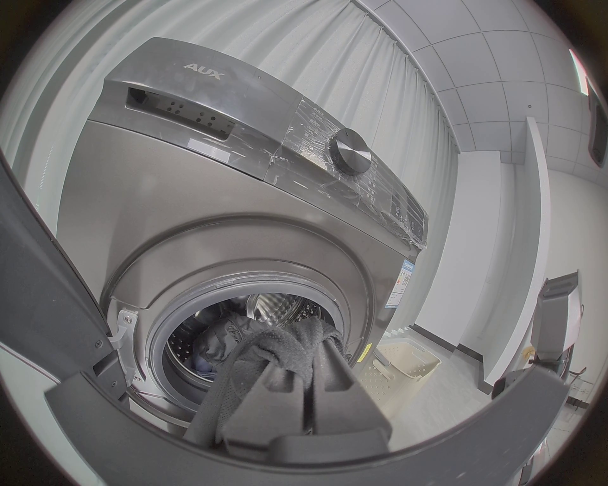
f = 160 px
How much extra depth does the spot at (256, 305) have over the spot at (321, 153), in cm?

approx. 32.2 cm

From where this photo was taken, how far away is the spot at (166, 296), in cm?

approx. 13.9 cm

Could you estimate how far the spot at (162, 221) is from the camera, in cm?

approx. 12.1 cm

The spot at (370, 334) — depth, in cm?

approx. 31.6 cm

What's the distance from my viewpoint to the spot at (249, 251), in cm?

approx. 17.4 cm

